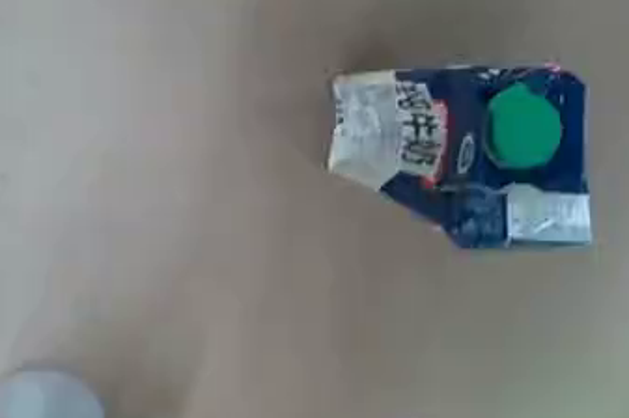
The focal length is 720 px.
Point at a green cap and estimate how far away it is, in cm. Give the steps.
Position in the image: (525, 120)
Opposite edges: (521, 168), (528, 88)
Size in the image = sqrt((528 - 521)^2 + (168 - 88)^2) = 80 px
Real size: about 3.5 cm
Depth = focal length * real size / size in the image = 720 * 3.5 / 80 = 31.5 cm
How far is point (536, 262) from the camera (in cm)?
53.6
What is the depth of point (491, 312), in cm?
54.0
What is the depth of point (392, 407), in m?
0.546
